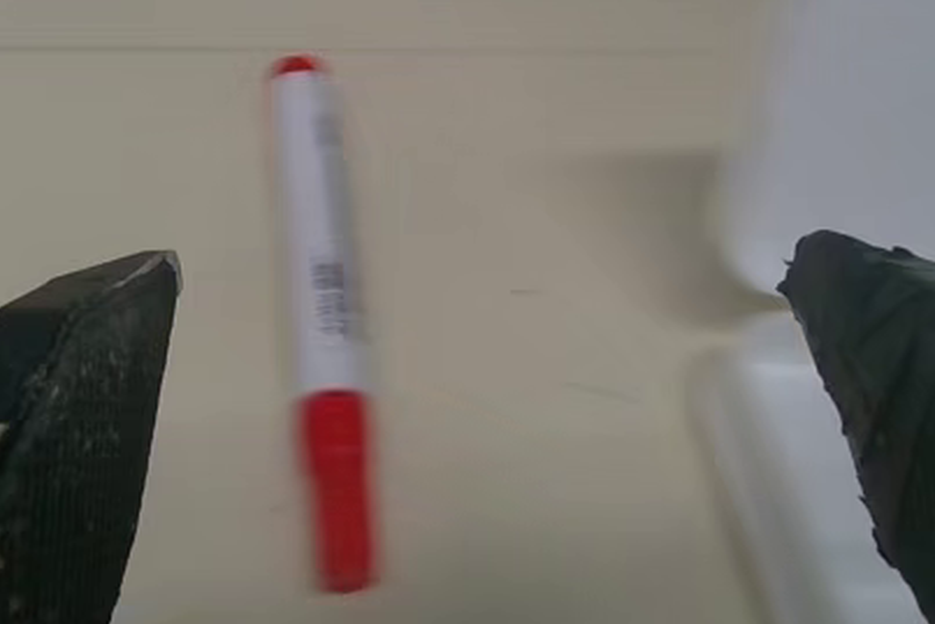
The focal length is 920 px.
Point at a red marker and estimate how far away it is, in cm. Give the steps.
Location: (314, 323)
Opposite edges: (290, 326), (361, 321)
Size in pixels = √((361 - 290)² + (326 - 321)²) = 71 px
Physical size ≈ 1.6 cm
Depth = focal length · physical size / size in pixels = 920 · 1.6 / 71 = 20.7 cm
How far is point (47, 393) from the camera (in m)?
0.068
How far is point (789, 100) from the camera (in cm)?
19.4
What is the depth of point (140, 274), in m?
0.091
